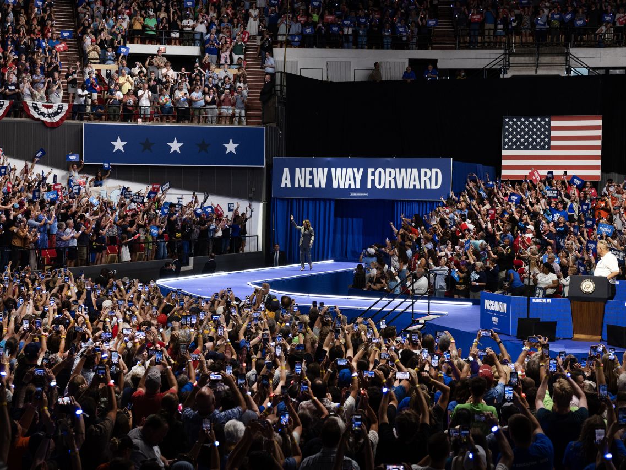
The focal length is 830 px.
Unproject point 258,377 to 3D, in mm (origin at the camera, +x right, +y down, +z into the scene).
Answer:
(-483, 1262, 7335)

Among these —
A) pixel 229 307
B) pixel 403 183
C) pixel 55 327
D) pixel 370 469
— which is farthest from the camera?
pixel 403 183

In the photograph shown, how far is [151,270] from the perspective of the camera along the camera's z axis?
2264 centimetres

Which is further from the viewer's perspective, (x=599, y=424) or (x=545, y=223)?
(x=545, y=223)

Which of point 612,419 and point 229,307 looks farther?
point 229,307

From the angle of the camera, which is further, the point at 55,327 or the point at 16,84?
the point at 16,84

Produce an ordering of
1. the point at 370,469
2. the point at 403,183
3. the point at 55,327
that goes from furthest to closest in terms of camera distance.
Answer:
1. the point at 403,183
2. the point at 55,327
3. the point at 370,469

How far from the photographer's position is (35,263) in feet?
64.1

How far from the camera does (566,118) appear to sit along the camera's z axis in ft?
84.5

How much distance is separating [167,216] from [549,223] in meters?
11.0

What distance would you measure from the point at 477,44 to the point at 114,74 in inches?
509

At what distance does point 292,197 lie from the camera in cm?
2698

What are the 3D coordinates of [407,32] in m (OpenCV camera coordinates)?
(3.47, -7.41, 30.45)

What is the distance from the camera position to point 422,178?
2501cm

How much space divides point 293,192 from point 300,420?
21.0 metres

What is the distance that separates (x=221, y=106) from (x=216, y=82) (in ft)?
3.11

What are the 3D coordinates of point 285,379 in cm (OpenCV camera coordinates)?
(-25, 133, 759)

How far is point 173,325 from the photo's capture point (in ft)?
34.8

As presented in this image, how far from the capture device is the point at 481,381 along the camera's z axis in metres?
6.31

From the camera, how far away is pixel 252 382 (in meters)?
7.82

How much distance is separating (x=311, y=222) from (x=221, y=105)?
190 inches

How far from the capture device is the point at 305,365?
319 inches

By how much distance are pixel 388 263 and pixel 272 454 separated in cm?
1725
